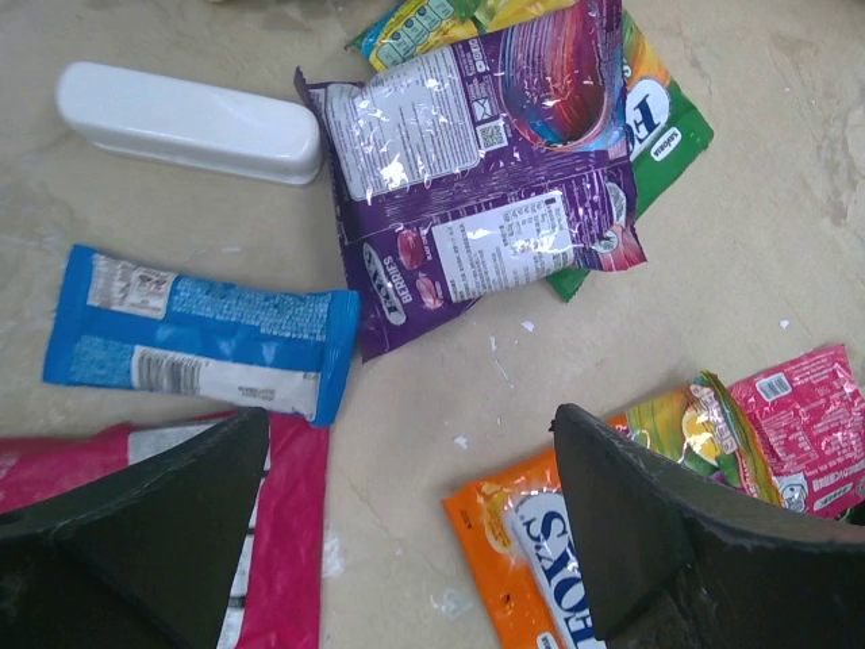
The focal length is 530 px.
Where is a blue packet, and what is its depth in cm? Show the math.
Position in the image: (137, 327)
Endpoints: (57, 312), (350, 362)
Span in pixels = sqrt((350 - 57)^2 + (362 - 312)^2) = 297 px
Real span ≈ 13.4 cm
Depth = focal length * real span / span in pixels = 530 * 13.4 / 297 = 23.9 cm
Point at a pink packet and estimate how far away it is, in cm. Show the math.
Position in the image: (803, 404)
Endpoints: (785, 364), (842, 511)
Span in pixels = sqrt((842 - 785)^2 + (511 - 364)^2) = 158 px
Real span ≈ 10.0 cm
Depth = focal length * real span / span in pixels = 530 * 10.0 / 158 = 33.5 cm
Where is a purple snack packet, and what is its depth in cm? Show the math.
Position in the image: (481, 175)
Endpoints: (336, 214), (626, 142)
Span in pixels = sqrt((626 - 336)^2 + (214 - 142)^2) = 299 px
Real span ≈ 13.7 cm
Depth = focal length * real span / span in pixels = 530 * 13.7 / 299 = 24.3 cm
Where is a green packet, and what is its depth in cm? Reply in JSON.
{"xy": [668, 131], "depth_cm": 29.8}
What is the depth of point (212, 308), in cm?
23.3
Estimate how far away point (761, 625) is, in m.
0.06
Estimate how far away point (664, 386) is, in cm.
30.2
